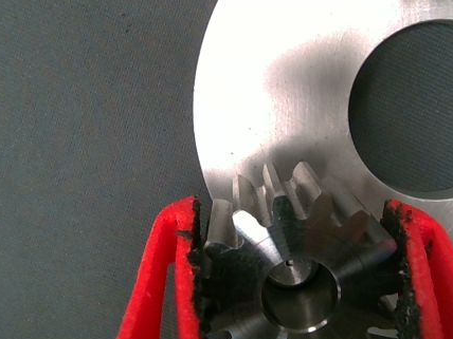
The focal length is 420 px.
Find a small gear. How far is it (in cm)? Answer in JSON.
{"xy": [297, 279], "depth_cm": 8.3}
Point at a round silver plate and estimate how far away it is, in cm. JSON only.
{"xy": [302, 14], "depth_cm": 11.2}
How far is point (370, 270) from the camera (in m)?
0.08
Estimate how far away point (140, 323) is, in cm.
6.6
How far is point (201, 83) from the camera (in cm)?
11.7
